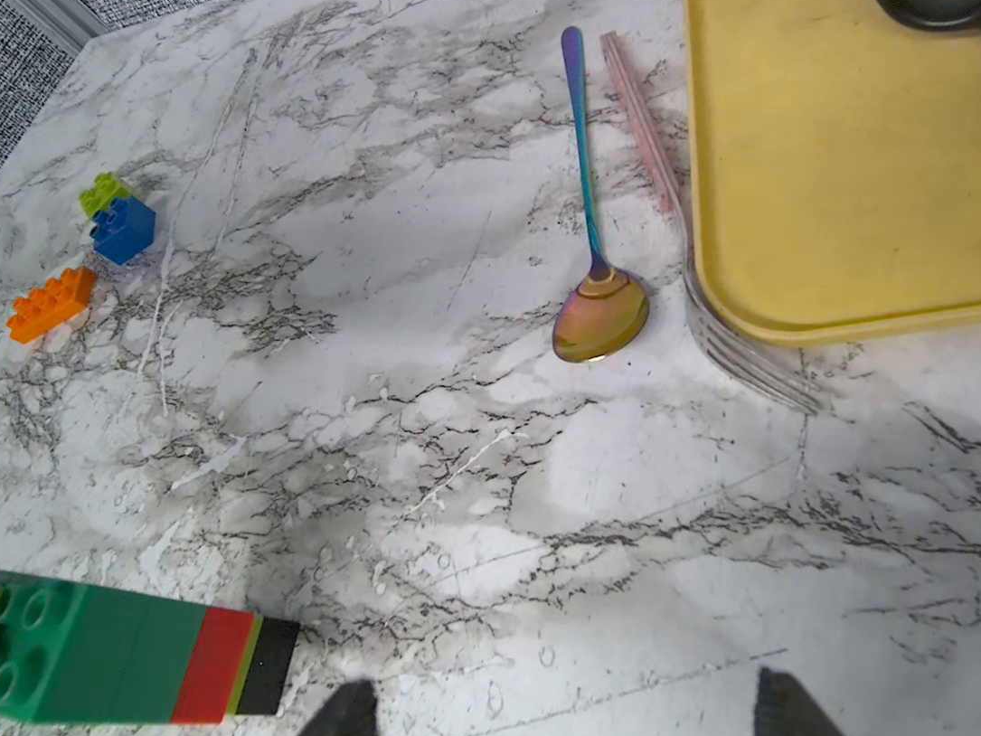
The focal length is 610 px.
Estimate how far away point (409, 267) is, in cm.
31.4
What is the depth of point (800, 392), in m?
0.207
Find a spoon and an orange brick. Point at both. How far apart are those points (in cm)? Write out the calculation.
Spoon: at (602, 317), depth ≈ 23.1 cm
Orange brick: at (53, 303), depth ≈ 43.0 cm
Gap in the image plane ≈ 37.5 cm
Depth gap = 43.0 - 23.1 = 19.9 cm
Total distance = √(gap in the image plane² + depth gap²) = √(37.5² + 19.9²) = 42.5 cm
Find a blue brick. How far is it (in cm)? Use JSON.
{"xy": [126, 220], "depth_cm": 42.2}
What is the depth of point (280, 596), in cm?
25.8
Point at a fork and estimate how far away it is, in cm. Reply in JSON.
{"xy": [753, 363], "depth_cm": 21.5}
